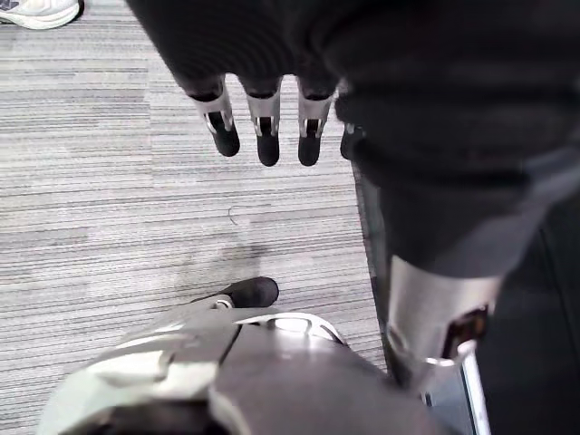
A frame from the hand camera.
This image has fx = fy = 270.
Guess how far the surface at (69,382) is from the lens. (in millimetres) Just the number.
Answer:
120
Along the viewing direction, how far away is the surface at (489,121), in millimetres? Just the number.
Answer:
49
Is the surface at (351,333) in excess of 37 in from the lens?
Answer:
no
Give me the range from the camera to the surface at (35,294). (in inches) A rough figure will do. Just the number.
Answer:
19
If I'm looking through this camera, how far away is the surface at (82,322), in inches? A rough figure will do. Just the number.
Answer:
20
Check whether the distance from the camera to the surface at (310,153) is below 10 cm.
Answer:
no
